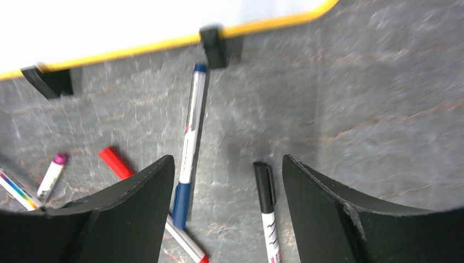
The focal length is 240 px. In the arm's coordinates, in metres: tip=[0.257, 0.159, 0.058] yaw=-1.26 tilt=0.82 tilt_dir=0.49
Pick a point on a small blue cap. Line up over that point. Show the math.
Small blue cap: at (200, 67)
Spot straight below the gripper: (240, 148)
Gap right in the picture: about -0.031 m
Gap up in the picture: about 0.066 m
Picture right, in the arm's axes = (cos(yaw), sin(yaw)) = (cos(-1.26), sin(-1.26)) = (0.306, -0.952)
Picture up, in the arm's axes = (-sin(yaw), cos(yaw)) = (0.952, 0.306)
Move = gap right * picture right + gap up * picture up = -0.031 * (0.306, -0.952) + 0.066 * (0.952, 0.306) = (0.053, 0.050) m
Target = tip + move = (0.257, 0.159) + (0.053, 0.050) = (0.310, 0.209) m
Distance to move = sqrt(0.053^2 + 0.050^2) = 0.073 m
Lined up already (within 0.02 m)? 0.073 >= 0.02, so no
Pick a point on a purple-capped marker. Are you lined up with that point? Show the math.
Purple-capped marker: at (57, 165)
Spot straight below the gripper: (240, 148)
Gap right in the picture: about -0.177 m
Gap up in the picture: about -0.020 m
Picture right, in the arm's axes = (cos(yaw), sin(yaw)) = (cos(-1.26), sin(-1.26)) = (0.306, -0.952)
Picture up, in the arm's axes = (-sin(yaw), cos(yaw)) = (0.952, 0.306)
Move = gap right * picture right + gap up * picture up = -0.177 * (0.306, -0.952) + (-0.020) * (0.952, 0.306) = (-0.073, 0.162) m
Target = tip + move = (0.257, 0.159) + (-0.073, 0.162) = (0.184, 0.321) m
Distance to move = sqrt((-0.073)^2 + 0.162^2) = 0.178 m
Lined up (within 0.02 m)? 0.178 >= 0.02, so no
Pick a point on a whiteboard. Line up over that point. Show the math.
Whiteboard: at (71, 33)
Spot straight below the gripper: (240, 148)
Gap right in the picture: about -0.118 m
Gap up in the picture: about 0.087 m
Picture right, in the arm's axes = (cos(yaw), sin(yaw)) = (cos(-1.26), sin(-1.26)) = (0.306, -0.952)
Picture up, in the arm's axes = (-sin(yaw), cos(yaw)) = (0.952, 0.306)
Move = gap right * picture right + gap up * picture up = -0.118 * (0.306, -0.952) + 0.087 * (0.952, 0.306) = (0.047, 0.139) m
Target = tip + move = (0.257, 0.159) + (0.047, 0.139) = (0.304, 0.298) m
Distance to move = sqrt(0.047^2 + 0.139^2) = 0.147 m
Lined up already (within 0.02 m)? 0.147 >= 0.02, so no
